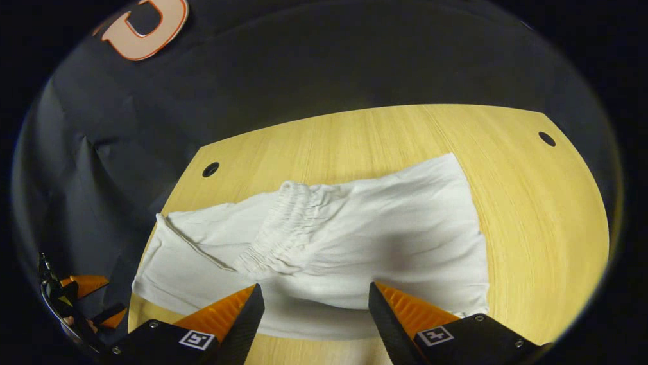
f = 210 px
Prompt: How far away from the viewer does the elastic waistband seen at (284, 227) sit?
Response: 22.9 cm

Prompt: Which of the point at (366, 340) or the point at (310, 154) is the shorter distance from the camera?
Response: the point at (366, 340)

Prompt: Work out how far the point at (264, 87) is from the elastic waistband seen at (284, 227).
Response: 38.2 cm

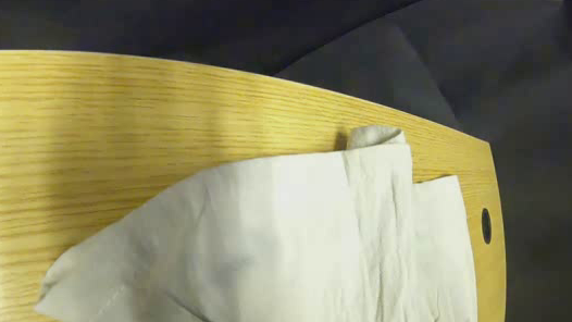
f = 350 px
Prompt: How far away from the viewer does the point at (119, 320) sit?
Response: 11.1 cm

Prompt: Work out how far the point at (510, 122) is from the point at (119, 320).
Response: 64.7 cm

